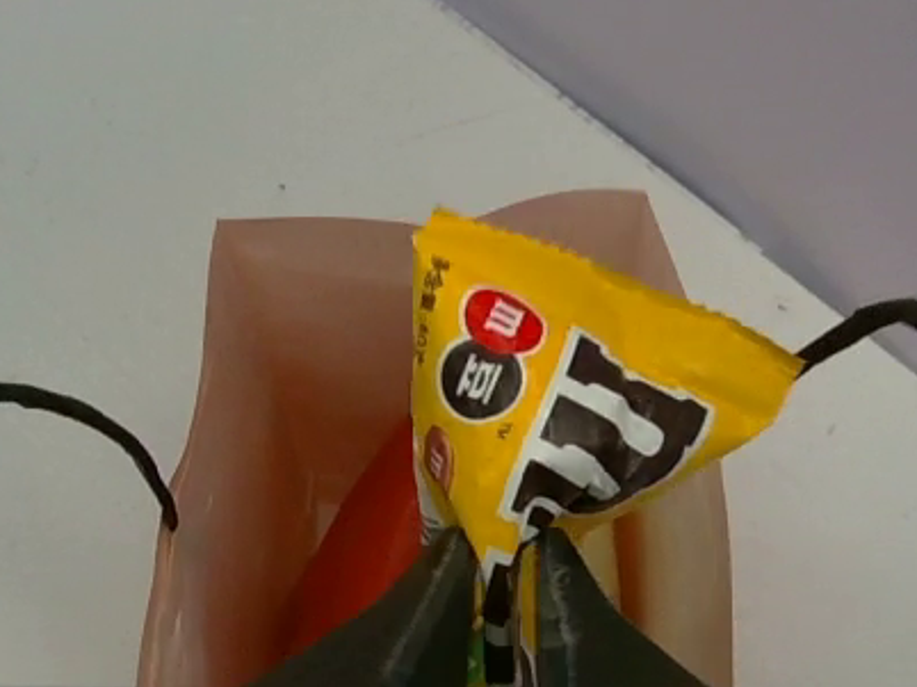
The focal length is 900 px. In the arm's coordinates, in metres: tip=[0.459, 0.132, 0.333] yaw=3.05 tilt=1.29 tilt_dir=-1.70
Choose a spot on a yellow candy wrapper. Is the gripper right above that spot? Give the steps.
Yellow candy wrapper: pixel (578, 389)
Going straight down, the gripper lands at: (503, 548)
Error right in the image ≈ 0.008 m
Error up in the image ≈ 0.019 m
Image right, in the arm's axes = (cos(yaw), sin(yaw)) = (cos(3.05), sin(3.05)) = (-0.996, 0.091)
Image up, in the arm's axes = (-sin(yaw), cos(yaw)) = (-0.091, -0.996)
Move = error right × image right + error up × image up = 0.008 × (-0.996, 0.091) + 0.019 × (-0.091, -0.996) = (-0.010, -0.018) m
New position = tip + move = (0.459, 0.132) + (-0.010, -0.018) = (0.449, 0.114) m
Distance to move = √((-0.010)² + (-0.018)²) = 0.021 m
Lined up (within 0.02 m)? 0.021 ≥ 0.02, so no
